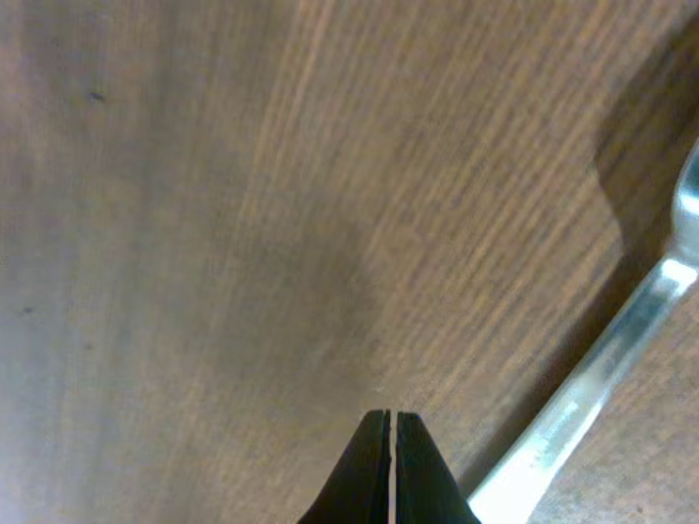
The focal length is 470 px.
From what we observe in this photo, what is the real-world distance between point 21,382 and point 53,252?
0.272 feet

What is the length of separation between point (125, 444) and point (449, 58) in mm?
206

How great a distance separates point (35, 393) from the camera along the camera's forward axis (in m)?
0.233

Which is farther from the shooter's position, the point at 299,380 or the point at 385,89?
the point at 299,380

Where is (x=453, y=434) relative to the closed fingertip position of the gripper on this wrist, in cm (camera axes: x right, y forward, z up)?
(2.3, 4.4, -1.7)

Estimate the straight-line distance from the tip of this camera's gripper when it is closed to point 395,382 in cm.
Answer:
4.8

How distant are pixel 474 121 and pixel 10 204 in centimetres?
18.2

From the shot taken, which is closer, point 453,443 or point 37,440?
point 453,443

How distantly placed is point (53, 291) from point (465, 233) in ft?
0.563

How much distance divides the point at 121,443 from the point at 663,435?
0.210m

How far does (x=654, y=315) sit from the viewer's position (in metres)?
0.103

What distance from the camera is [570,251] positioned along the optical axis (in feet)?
0.353

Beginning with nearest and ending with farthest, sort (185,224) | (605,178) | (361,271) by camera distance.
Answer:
(605,178) → (361,271) → (185,224)

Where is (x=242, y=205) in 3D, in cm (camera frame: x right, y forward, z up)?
(-3.2, 14.5, 1.7)

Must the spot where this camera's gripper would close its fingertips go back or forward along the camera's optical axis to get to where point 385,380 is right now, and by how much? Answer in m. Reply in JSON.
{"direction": "forward", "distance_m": 0.049}

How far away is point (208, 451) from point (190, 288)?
0.071 m

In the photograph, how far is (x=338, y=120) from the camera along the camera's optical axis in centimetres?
12.3

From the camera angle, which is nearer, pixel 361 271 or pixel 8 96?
pixel 361 271

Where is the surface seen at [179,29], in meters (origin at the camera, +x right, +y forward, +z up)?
(-0.047, 0.135, 0.065)

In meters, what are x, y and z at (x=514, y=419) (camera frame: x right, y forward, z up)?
(0.046, 0.128, -0.044)

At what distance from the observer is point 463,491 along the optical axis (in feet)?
0.471

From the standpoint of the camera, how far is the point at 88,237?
18.1cm

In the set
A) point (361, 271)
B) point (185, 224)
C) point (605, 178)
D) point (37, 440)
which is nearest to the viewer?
point (605, 178)

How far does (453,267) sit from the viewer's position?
0.122m

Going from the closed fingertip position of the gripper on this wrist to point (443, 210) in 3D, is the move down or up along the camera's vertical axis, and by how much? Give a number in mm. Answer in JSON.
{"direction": "up", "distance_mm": 48}

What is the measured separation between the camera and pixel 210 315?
0.545 feet

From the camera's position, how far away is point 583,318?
0.111 metres
